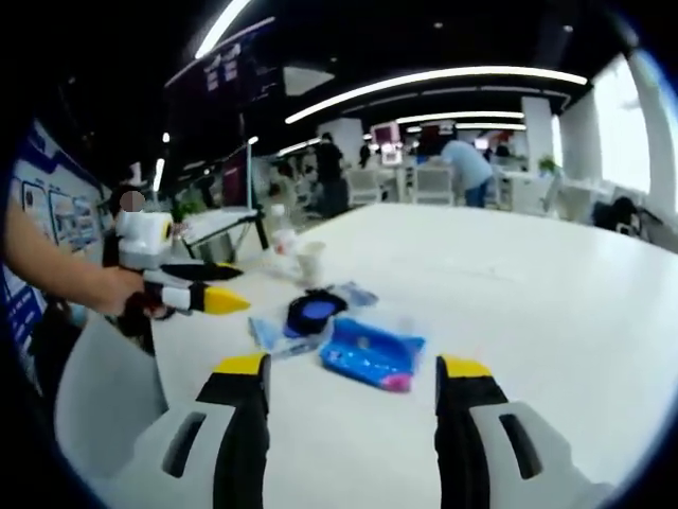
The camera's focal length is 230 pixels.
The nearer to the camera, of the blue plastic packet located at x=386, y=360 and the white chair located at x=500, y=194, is the blue plastic packet.
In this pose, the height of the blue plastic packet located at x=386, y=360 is 1.7 inches.
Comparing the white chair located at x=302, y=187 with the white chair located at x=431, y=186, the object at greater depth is the white chair located at x=302, y=187.
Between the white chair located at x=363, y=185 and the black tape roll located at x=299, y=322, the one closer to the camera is the black tape roll.
